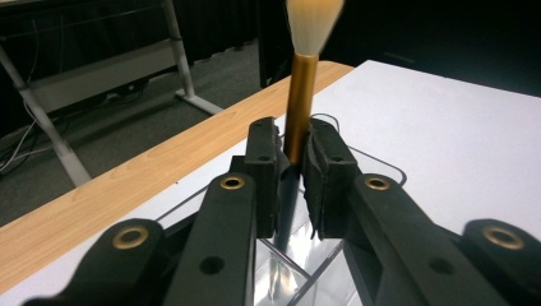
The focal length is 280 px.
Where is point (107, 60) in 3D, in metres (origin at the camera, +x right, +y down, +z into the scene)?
(-0.818, -0.466, 1.382)

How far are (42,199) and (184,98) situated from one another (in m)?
0.925

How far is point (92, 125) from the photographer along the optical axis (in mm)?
1646

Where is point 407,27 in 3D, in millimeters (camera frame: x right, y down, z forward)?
(384, -353, 771)

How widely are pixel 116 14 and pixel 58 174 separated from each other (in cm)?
81.8

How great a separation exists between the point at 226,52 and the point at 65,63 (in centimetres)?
144.3

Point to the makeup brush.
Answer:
[300, 101]

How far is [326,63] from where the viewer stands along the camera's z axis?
1.804 ft

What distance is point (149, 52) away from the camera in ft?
5.036

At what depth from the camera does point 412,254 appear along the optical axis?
0.170ft

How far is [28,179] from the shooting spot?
1298 millimetres

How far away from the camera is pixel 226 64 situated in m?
2.303

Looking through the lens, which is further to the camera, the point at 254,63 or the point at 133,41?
the point at 254,63

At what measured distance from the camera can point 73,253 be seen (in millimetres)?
216

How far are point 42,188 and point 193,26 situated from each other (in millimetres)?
1469

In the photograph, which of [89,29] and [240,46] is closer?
[89,29]

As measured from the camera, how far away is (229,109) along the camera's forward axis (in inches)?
16.73

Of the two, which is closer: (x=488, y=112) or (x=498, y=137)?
(x=498, y=137)
